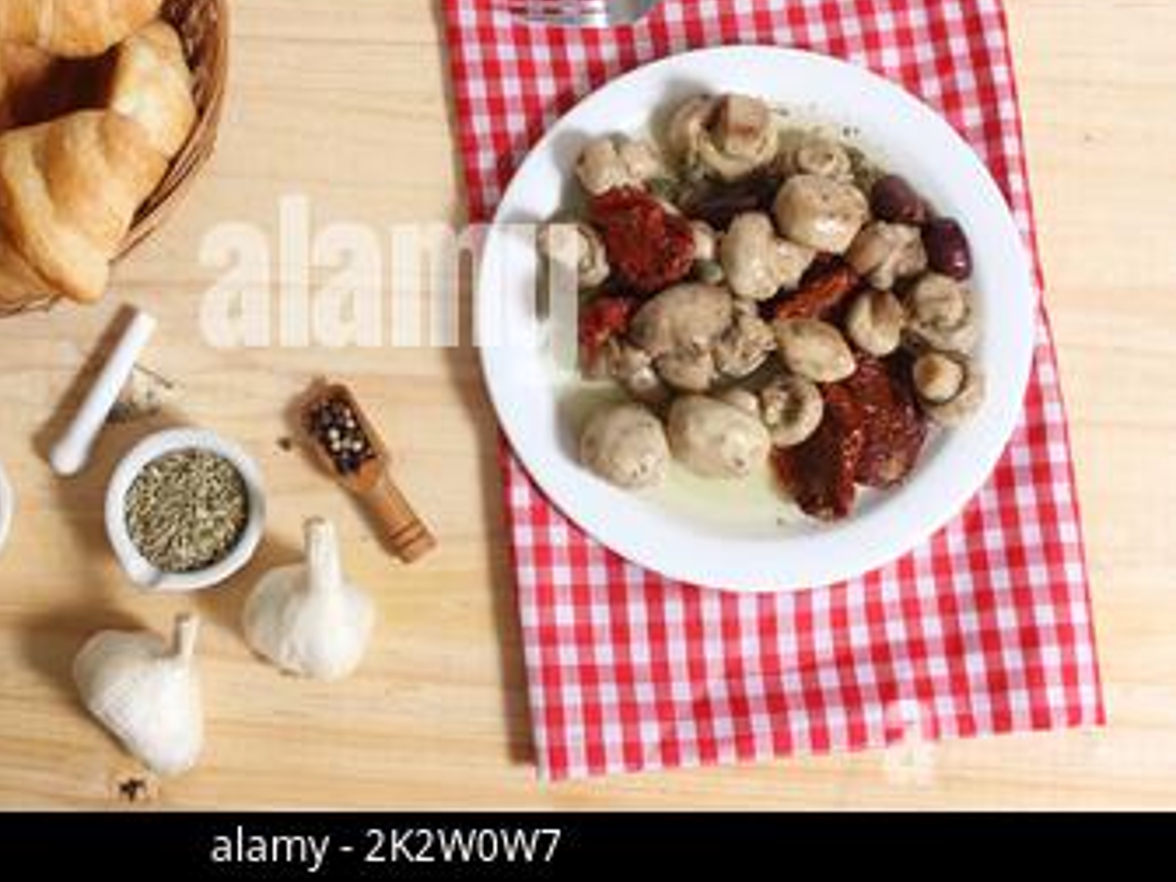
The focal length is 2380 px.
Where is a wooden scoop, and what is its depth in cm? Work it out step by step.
Position in the image: (365, 470)
Endpoints: (313, 390), (418, 558)
Size in pixels = sqrt((418 - 313)^2 + (558 - 390)^2) = 198 px
True size: about 8.5 cm
Distance = focal length * true size / size in pixels = 2380 * 8.5 / 198 = 102.2 cm
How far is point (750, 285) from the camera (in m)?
0.998
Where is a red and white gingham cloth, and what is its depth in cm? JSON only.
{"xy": [890, 617], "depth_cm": 102.2}
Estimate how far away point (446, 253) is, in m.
1.049
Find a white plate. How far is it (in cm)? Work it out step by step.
Position in the image: (750, 509)
Endpoints: (617, 551), (911, 96)
Size in pixels = sqrt((911 - 617)^2 + (551 - 96)^2) = 542 px
True size: about 23.3 cm
Distance = focal length * true size / size in pixels = 2380 * 23.3 / 542 = 102.3 cm
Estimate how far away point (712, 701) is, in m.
1.018
